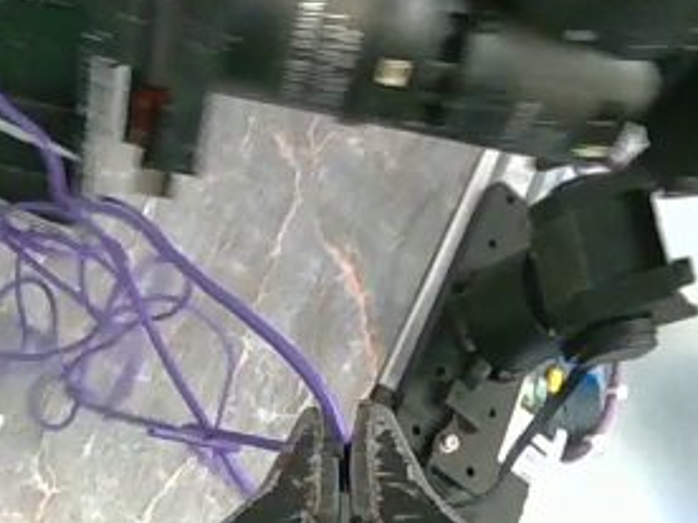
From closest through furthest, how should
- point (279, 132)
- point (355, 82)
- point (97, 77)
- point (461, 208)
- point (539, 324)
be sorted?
1. point (97, 77)
2. point (355, 82)
3. point (539, 324)
4. point (279, 132)
5. point (461, 208)

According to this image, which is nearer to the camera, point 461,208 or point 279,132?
point 279,132

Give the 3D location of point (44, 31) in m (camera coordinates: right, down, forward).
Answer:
(-0.066, -0.050, 0.216)

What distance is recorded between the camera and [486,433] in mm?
542

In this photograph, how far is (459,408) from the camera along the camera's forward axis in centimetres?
53.4

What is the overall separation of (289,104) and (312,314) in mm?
282

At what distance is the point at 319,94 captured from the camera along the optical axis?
0.789 ft

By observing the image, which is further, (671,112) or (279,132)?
(279,132)

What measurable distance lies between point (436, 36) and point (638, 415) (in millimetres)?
464

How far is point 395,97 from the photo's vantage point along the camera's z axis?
0.240 m

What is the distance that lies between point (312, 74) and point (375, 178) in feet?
1.140

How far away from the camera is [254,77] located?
0.236 metres

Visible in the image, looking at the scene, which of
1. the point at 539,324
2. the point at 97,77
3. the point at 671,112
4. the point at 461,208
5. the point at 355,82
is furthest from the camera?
the point at 461,208

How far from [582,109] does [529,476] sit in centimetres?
36.3

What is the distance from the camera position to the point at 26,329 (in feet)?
1.408

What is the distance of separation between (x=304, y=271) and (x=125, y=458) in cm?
14.5

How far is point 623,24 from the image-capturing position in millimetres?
207

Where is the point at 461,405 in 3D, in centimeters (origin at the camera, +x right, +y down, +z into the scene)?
(6.1, 7.8, 53.6)

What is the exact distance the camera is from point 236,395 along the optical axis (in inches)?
18.78

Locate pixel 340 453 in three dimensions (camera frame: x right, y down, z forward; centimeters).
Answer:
(-0.1, 2.4, 12.1)

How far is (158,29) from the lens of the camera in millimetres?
213

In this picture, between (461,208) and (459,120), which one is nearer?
(459,120)
